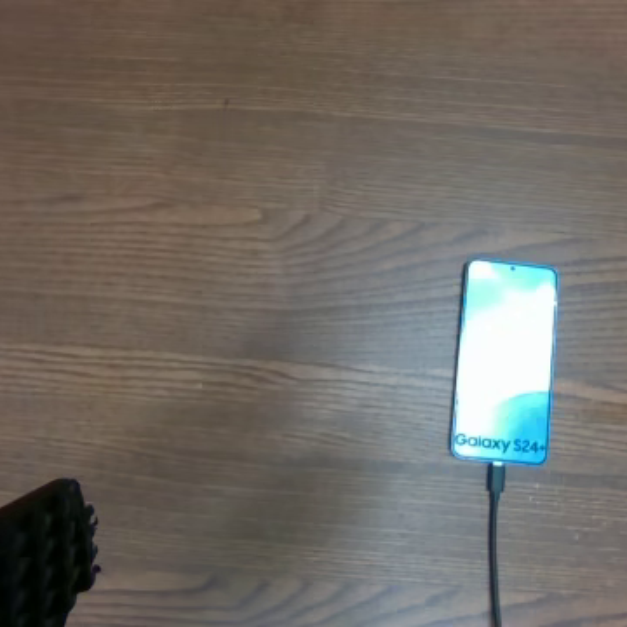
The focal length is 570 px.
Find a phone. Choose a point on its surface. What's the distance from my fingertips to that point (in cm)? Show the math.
Where the fingertips would meet: pixel (364, 515), depth ≈ 9.5 cm
Phone: pixel (511, 289), depth ≈ 45.4 cm
Ahead = object depth - fingertip depth = 45.4 - 9.5 = 35.9 cm
Right of the fingertips ≈ 11.3 cm
Down from the fingertips ≈ -5.3 cm
Total distance = √(ahead² + right² + down²) = √(35.9² + 11.3² + (-5.3)²) = 38.0 cm
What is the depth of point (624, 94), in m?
0.49
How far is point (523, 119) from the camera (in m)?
0.49
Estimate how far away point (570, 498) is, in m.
0.44
